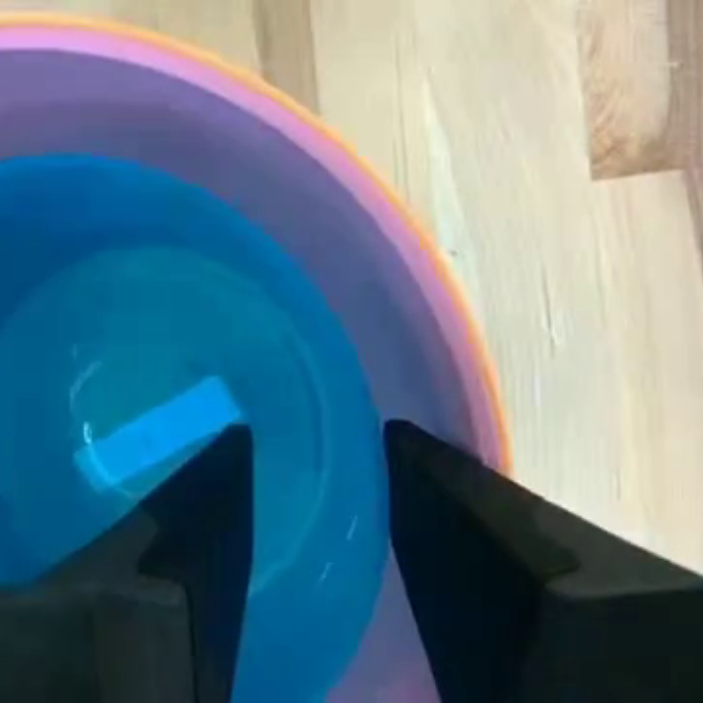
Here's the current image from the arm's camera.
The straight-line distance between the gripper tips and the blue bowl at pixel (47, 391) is 8 centimetres.
